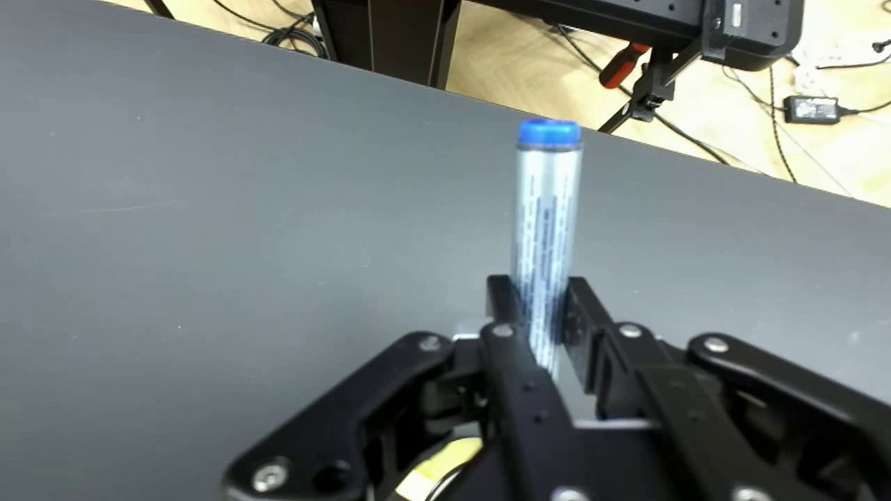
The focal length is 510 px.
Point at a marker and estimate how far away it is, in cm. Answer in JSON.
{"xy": [548, 145], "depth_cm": 14.1}
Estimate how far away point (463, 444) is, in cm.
35.4
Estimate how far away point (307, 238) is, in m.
0.390
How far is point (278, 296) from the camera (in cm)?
38.1
